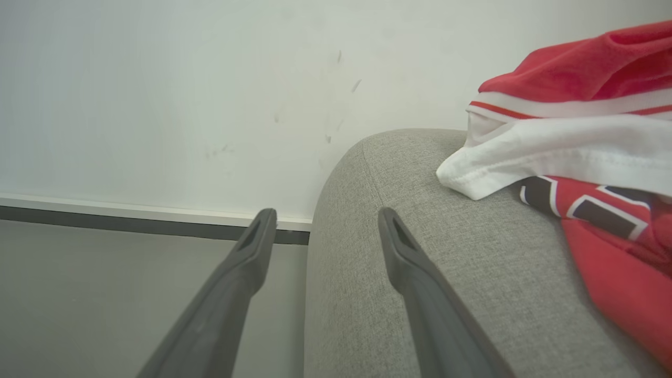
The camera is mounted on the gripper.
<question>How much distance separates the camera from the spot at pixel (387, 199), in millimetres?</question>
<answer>about 180 millimetres</answer>
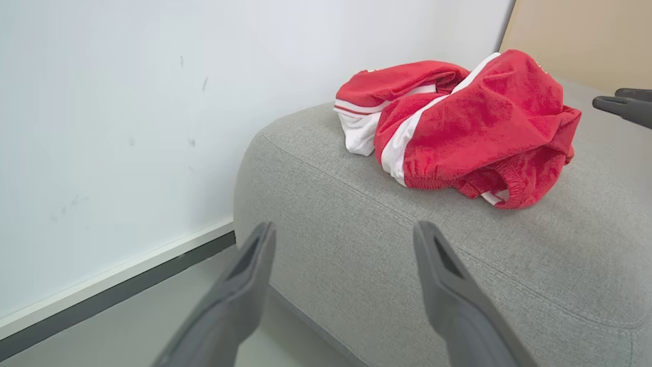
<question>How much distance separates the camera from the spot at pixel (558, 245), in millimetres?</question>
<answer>about 322 millimetres</answer>
